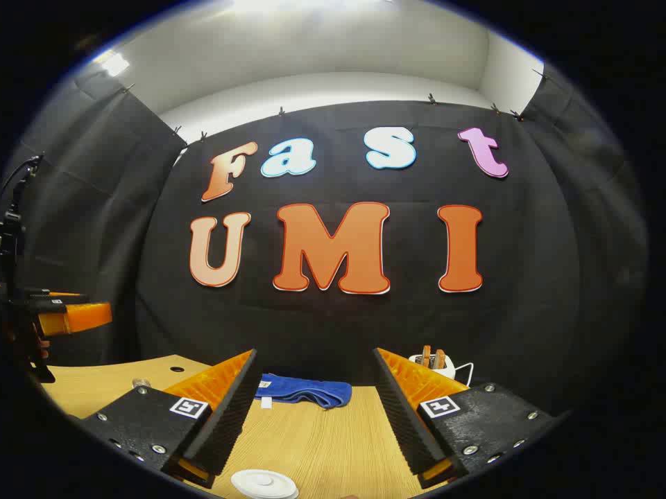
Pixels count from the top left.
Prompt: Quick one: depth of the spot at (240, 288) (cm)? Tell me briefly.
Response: It's roughly 67.1 cm from the lens.

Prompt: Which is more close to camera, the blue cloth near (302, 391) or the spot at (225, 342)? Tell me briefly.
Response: That's the blue cloth near (302, 391).

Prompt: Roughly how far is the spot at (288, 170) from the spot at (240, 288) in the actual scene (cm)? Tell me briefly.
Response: Somewhere around 50.5 cm.

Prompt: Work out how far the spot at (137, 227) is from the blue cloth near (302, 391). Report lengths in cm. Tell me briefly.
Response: Estimated: 107.8 cm.

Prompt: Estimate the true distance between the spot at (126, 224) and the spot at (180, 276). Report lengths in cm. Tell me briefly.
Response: Just about 44.1 cm.

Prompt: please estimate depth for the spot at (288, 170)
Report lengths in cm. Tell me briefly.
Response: Maybe 75.8 cm.

